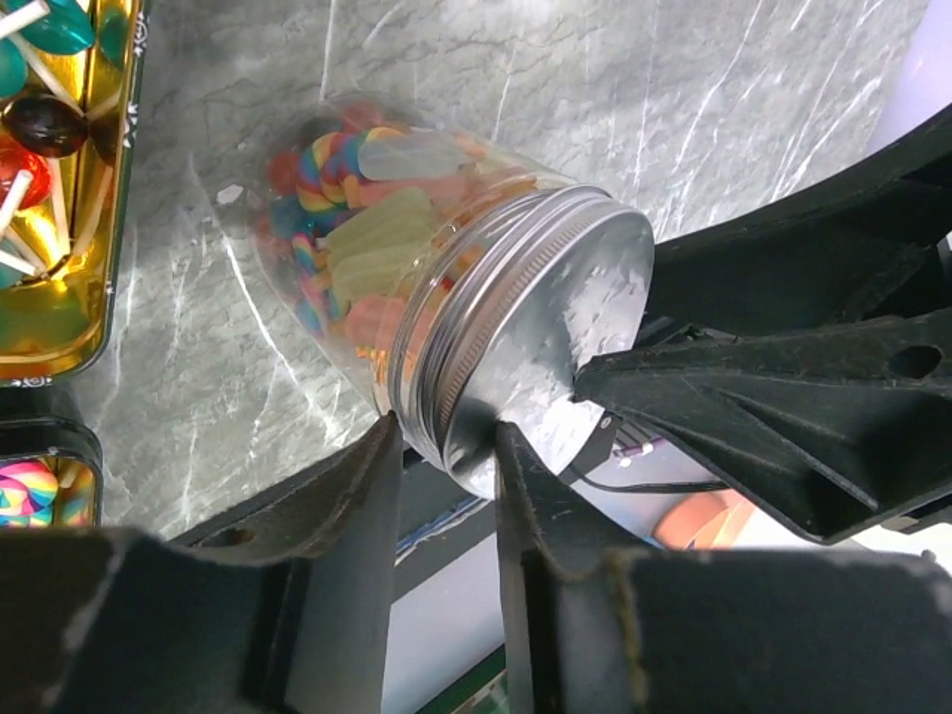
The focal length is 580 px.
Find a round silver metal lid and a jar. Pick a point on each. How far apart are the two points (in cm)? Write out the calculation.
Round silver metal lid: pixel (560, 298), depth ≈ 13.0 cm
Jar: pixel (451, 268), depth ≈ 13.0 cm
Difference across the image ≈ 2.5 cm
Depth difference = 13.0 − 13.0 = 0.0 cm
Total distance = √(difference across the image² + depth difference²) = √(2.5² + 0.0²) = 2.5 cm
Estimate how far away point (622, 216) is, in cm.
13.3
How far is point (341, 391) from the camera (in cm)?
25.8
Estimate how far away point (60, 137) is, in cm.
13.3
